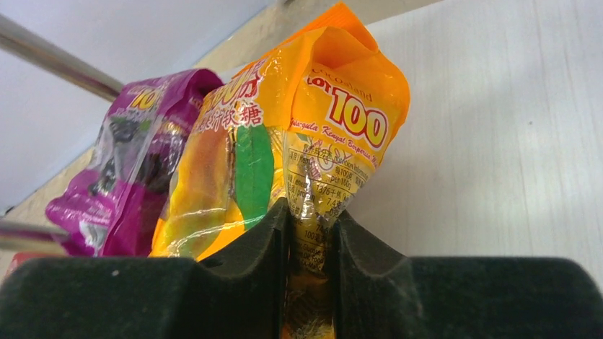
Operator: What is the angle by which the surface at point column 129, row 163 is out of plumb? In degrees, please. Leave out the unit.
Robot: 87
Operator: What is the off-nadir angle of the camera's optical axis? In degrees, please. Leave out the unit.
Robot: 39
